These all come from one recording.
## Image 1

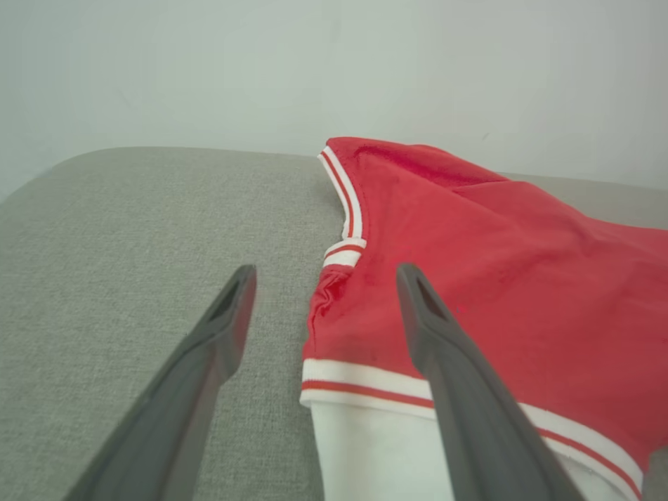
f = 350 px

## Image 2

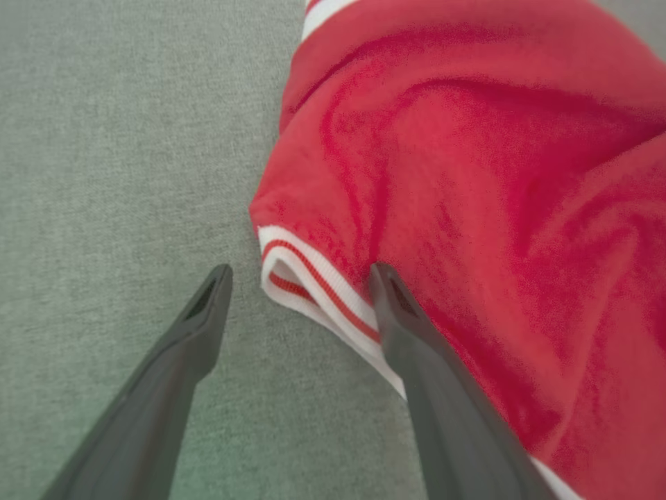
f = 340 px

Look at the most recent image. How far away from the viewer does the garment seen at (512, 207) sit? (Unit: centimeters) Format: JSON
{"answer_cm": 13.2}
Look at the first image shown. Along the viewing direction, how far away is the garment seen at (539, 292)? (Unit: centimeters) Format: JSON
{"answer_cm": 20.7}
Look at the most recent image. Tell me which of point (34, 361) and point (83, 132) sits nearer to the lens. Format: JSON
{"answer": "point (34, 361)"}
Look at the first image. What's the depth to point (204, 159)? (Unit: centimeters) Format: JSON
{"answer_cm": 37.0}
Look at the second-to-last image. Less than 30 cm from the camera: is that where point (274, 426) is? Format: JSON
{"answer": true}
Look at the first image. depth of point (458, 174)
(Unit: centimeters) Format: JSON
{"answer_cm": 28.7}
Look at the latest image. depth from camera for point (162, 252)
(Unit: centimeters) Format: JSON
{"answer_cm": 11.5}
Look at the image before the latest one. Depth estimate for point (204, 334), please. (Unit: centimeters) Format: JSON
{"answer_cm": 7.9}
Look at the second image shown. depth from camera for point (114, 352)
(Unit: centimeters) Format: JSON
{"answer_cm": 10.2}
